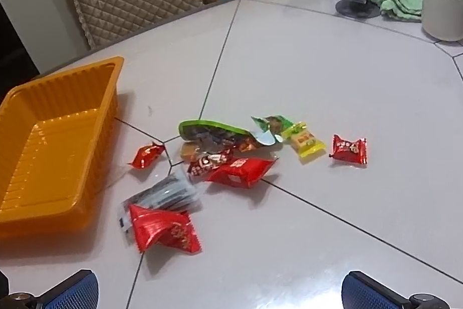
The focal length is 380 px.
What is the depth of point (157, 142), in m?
0.47
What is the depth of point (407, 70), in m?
0.46
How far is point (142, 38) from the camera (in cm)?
67.5
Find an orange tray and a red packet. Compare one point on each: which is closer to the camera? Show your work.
Orange tray: at (35, 175), depth: about 48.8 cm
Red packet: at (166, 227), depth: about 34.2 cm
Depths: 34.2 < 48.8
Closer to the camera: red packet
